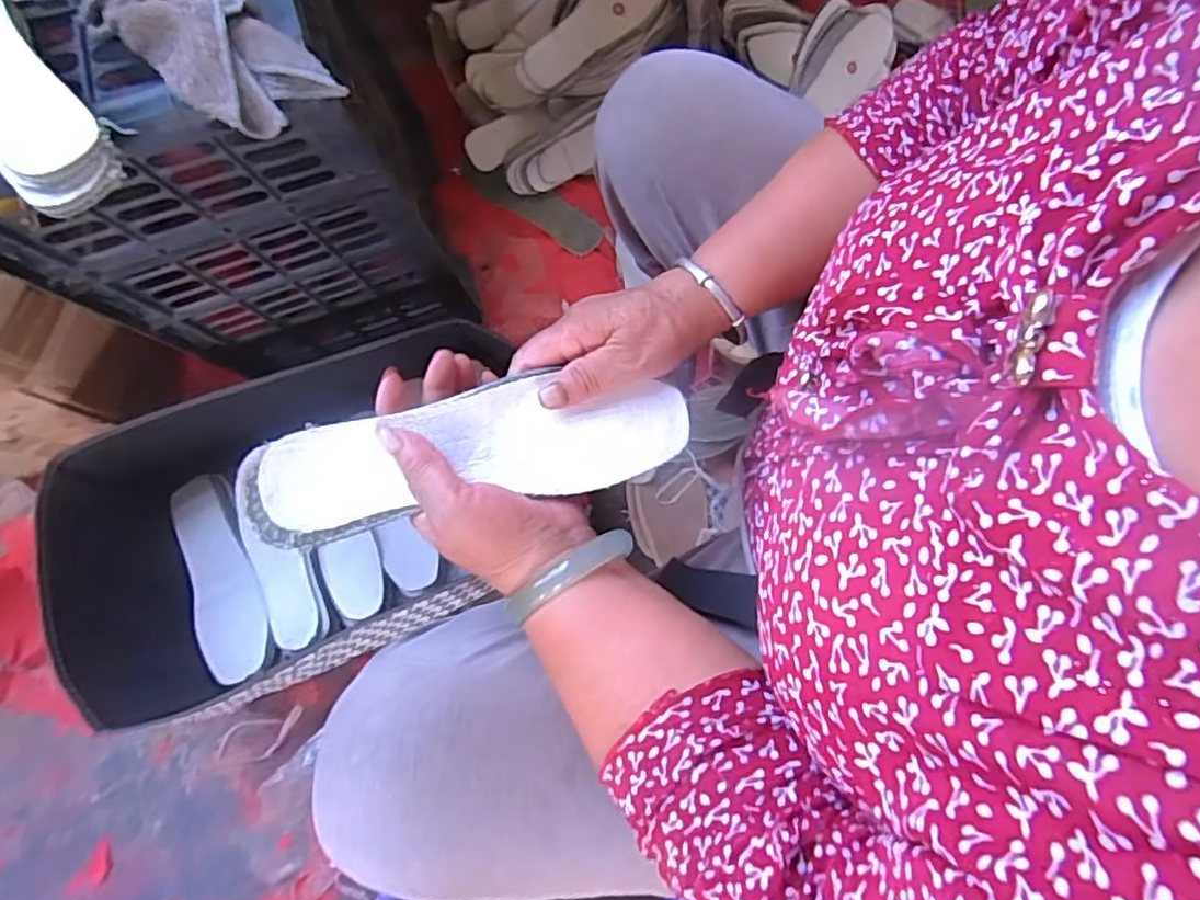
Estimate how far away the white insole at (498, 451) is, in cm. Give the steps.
Opposite edges: (245, 492), (686, 408)
True size ≈ 24.4 cm
Size in the image = sqrt((686 - 245)^2 + (492 - 408)^2) = 449 px
Focal length ≈ 660 px
Distance from the camera = focal length * true size / size in the image = 660 * 24.4 / 449 = 35.9 cm
